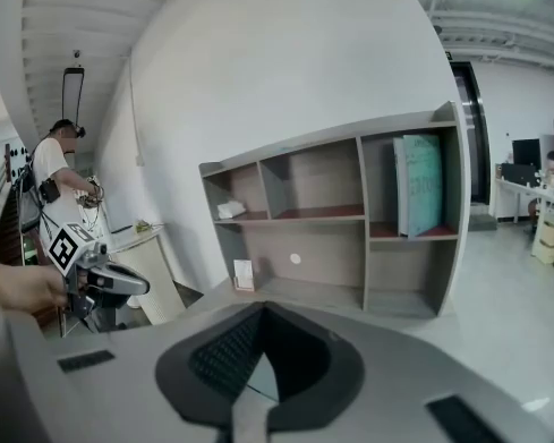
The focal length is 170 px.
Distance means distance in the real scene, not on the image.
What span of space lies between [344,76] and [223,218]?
2.361 ft

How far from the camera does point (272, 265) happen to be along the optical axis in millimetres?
839

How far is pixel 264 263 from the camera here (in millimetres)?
862

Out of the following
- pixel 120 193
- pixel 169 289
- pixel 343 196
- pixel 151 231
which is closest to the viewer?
pixel 343 196

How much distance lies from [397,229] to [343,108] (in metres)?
0.41

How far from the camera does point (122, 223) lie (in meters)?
2.10

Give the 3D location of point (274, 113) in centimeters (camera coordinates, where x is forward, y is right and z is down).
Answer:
(58.0, -0.4, -40.6)

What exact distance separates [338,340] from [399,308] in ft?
2.12

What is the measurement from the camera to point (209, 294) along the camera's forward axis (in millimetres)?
781

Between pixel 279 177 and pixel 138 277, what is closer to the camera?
pixel 138 277

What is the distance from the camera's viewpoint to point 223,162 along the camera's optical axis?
2.514 ft

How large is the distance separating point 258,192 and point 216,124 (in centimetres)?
39.4

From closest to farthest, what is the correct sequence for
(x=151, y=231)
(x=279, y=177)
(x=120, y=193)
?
(x=279, y=177) < (x=151, y=231) < (x=120, y=193)

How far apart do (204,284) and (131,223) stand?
1.53 meters

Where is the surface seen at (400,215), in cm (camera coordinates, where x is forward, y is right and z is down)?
(40.0, 32.5, -1.4)

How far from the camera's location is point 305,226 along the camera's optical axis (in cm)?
68.6

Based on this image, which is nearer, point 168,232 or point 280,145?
point 280,145

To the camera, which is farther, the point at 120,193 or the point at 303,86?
the point at 120,193

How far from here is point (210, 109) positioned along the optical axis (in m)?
0.71

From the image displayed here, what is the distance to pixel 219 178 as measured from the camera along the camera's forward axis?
771 millimetres

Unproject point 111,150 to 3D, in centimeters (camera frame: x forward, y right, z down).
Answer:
(165.3, -227.9, -99.5)

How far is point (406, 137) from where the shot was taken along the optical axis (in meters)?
0.32

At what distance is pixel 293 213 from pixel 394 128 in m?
0.41
